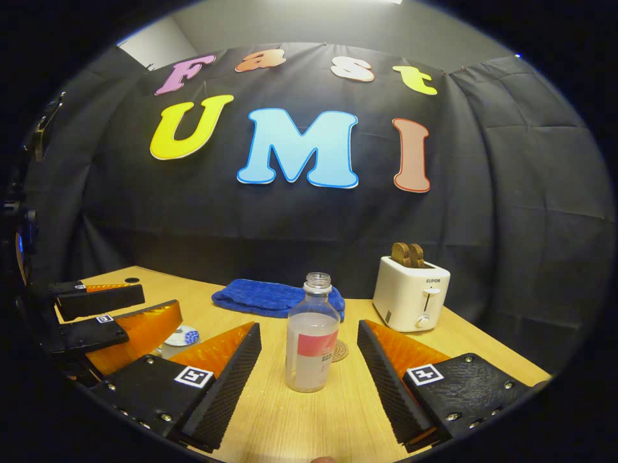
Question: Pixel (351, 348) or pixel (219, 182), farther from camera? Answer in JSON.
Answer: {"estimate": "pixel (219, 182)"}

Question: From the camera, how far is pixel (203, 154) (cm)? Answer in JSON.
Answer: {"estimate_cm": 54.9}

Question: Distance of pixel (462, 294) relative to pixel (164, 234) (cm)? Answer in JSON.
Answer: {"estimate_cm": 109.8}

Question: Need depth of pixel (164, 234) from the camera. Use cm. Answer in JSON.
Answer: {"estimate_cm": 56.2}

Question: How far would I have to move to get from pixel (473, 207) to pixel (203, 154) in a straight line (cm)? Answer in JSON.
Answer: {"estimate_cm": 97.2}

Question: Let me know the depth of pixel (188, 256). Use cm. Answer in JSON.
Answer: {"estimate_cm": 57.2}

